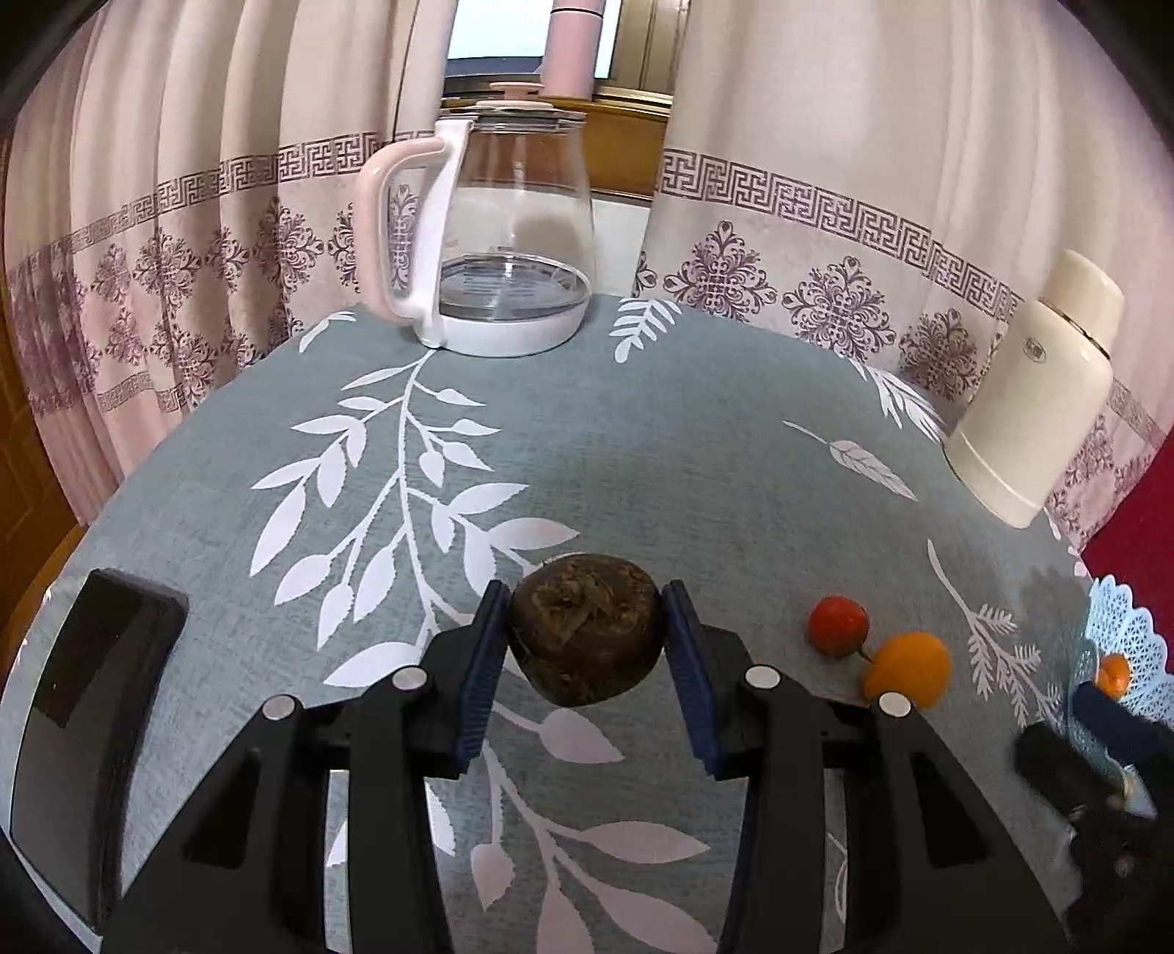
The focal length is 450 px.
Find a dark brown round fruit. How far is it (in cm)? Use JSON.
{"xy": [587, 627], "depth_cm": 10.2}
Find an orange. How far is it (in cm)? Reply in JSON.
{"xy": [906, 666], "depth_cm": 13.5}
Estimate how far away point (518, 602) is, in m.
0.111
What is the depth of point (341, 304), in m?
0.482
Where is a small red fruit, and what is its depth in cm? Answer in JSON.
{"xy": [837, 625], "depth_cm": 16.1}
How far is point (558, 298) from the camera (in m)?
0.327
